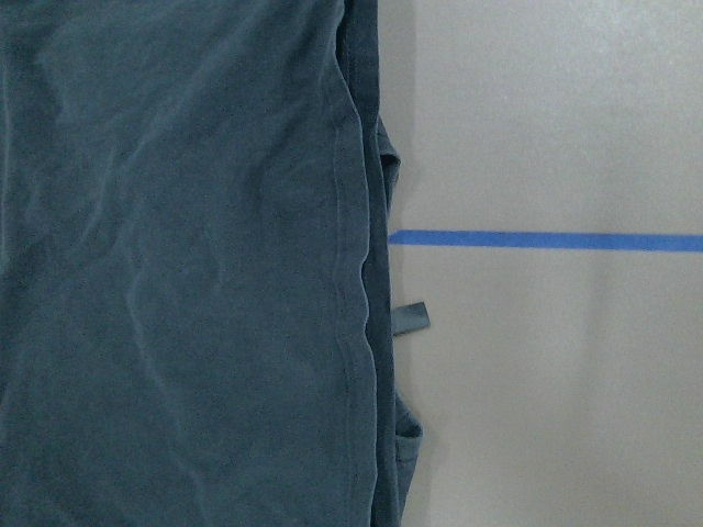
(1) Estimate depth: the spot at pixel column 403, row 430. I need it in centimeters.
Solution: Around 31.7 centimeters.
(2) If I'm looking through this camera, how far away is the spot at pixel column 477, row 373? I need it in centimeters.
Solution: Around 31.3 centimeters.
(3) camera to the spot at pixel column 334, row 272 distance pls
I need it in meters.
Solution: Around 0.331 meters.
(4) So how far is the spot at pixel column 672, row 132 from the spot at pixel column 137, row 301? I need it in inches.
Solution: Around 14.2 inches.
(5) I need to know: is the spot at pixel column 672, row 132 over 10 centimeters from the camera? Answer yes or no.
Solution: Yes.
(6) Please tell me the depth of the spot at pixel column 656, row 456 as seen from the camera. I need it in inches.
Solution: Around 11.3 inches.
